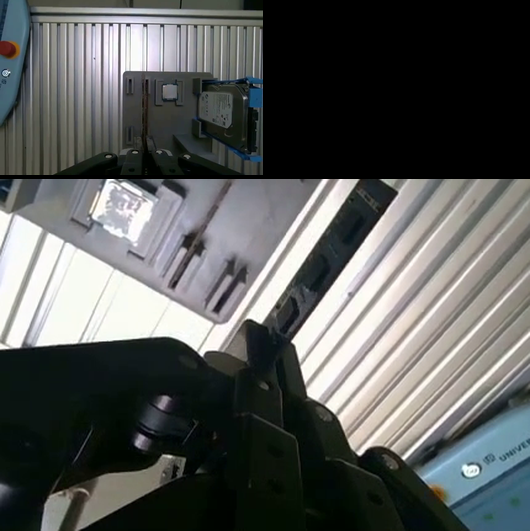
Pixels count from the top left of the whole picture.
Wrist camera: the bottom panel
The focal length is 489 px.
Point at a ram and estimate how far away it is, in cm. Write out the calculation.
Location: (333, 254)
Edges: (277, 332), (381, 182)
Size in the image = √((381 − 277)² + (332 − 182)²) = 183 px
Real size ≈ 5.1 cm
Depth = focal length × real size / size in the image = 489 × 5.1 / 183 = 13.6 cm
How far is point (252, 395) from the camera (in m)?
0.12
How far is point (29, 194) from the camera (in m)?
0.32
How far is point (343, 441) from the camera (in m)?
0.12
